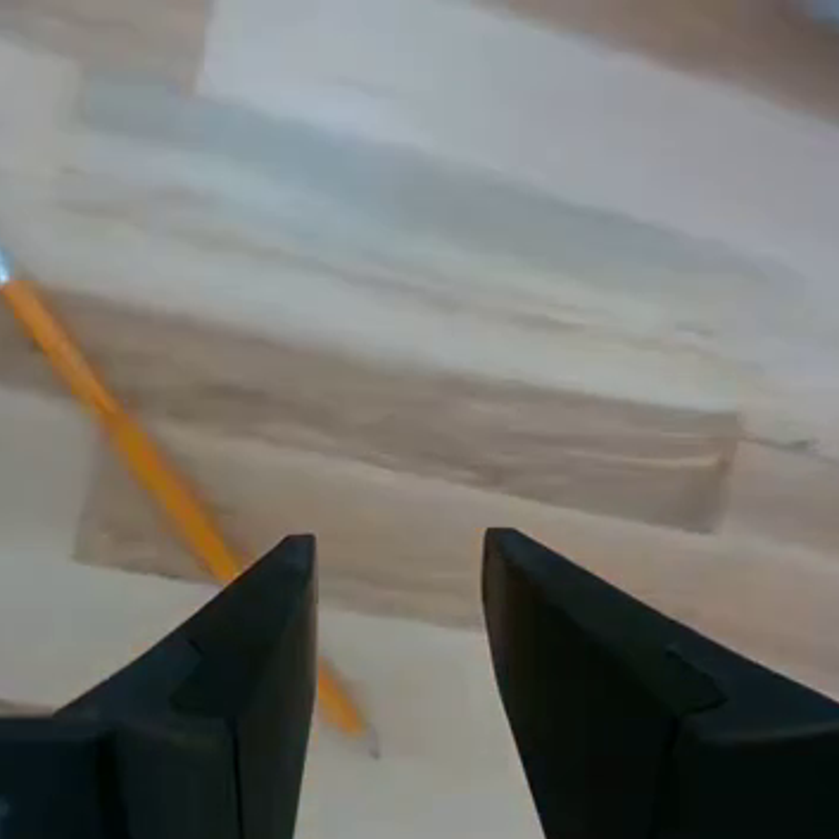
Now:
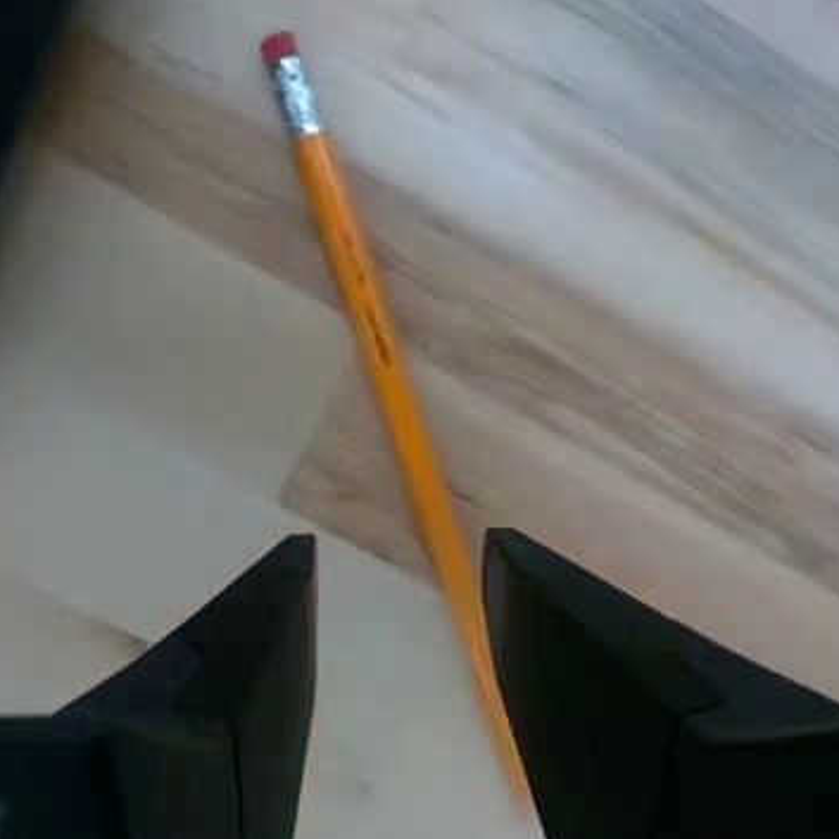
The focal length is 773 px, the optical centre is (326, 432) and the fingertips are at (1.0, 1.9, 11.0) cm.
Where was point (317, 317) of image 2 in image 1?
[57, 410]
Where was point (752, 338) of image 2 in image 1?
[390, 332]
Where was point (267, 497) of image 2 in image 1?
[64, 558]
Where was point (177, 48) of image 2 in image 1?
out of view
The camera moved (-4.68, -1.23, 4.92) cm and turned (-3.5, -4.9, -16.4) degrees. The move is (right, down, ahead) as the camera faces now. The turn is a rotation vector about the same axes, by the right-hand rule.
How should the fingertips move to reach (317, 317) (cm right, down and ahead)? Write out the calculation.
Same point in image 1: (57, 410)
Lens distortion: small
Without the rotation = (57, 410) rotated by (3.5, 4.9, 16.4) degrees = (150, 300)
Parallax in x = 150 - 317 = -167 px
Pixels from centre = 150 - 326 = -176 px
Depth = (focal length * move right - pixels from centre * move ahead) / parallax = (773 * (-4.68) - (-176) * 4.92) / (-167) = (-3617.64 - (-865.92)) / (-167) = -2751.72 / (-167) = 16.5 cm
Right of the camera = (x - centre x) * depth / focal length = (317 - 326) * 16.5 / 773 = -0.2 cm
Down from the camera = (y - centre y) * depth / focal length = (317 - 432) * 16.5 / 773 = -2.5 cm
From the fingertips = (right, down, depth) - fingertips = (-0.2, -2.5, 16.5) - (1.0, 1.9, 11.0) = (-1.2, -4.4, 5.5) cm
Would closing now pinch that exact spot? no
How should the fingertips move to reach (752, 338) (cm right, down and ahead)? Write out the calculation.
Same point in image 1: (390, 332)
Lens distortion: small
Without the rotation = (390, 332) rotated by (3.5, 4.9, 16.4) degrees = (490, 315)
Parallax in x = 490 - 752 = -262 px
Pixels from centre = 490 - 326 = 164 px
Depth = (focal length * move right - pixels from centre * move ahead) / parallax = (773 * (-4.68) - 164 * 4.92) / (-262) = (-3617.64 - 806.88) / (-262) = -4424.52 / (-262) = 16.9 cm
Right of the camera = (x - centre x) * depth / focal length = (752 - 326) * 16.9 / 773 = 9.3 cm
Down from the camera = (y - centre y) * depth / focal length = (338 - 432) * 16.9 / 773 = -2.1 cm
From the fingertips = (right, down, depth) - fingertips = (9.3, -2.1, 16.9) - (1.0, 1.9, 11.0) = (8.3, -4.0, 5.9) cm
Would closing now pinch that exact spot? no
